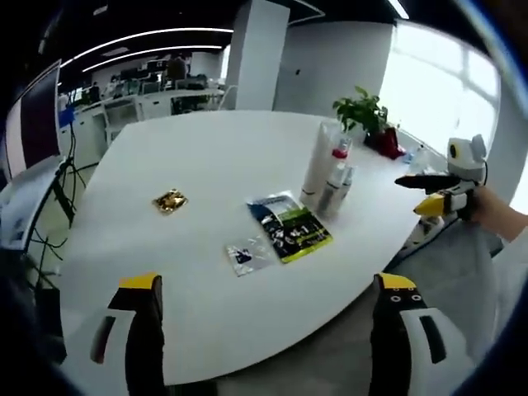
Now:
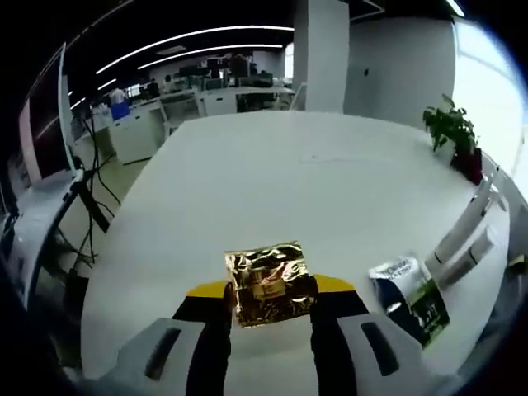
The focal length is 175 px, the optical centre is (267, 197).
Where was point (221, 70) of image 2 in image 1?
[160, 73]
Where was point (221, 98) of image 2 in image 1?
[157, 102]
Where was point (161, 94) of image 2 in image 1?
[101, 99]
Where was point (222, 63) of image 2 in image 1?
[161, 65]
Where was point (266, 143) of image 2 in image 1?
[188, 137]
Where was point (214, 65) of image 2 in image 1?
[153, 68]
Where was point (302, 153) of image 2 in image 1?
[213, 142]
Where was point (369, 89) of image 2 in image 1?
[298, 87]
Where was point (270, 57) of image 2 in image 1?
[209, 57]
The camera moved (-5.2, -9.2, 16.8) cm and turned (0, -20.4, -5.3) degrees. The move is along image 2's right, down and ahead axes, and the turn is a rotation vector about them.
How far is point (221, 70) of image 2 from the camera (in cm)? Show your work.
Match in image 1: (160, 73)
Lens distortion: too large to triangulate
Depth by eye ≈ 351.0 cm
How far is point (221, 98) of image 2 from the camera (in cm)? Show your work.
Match in image 1: (157, 102)
Lens distortion: too large to triangulate
Depth by eye ≈ 183.9 cm
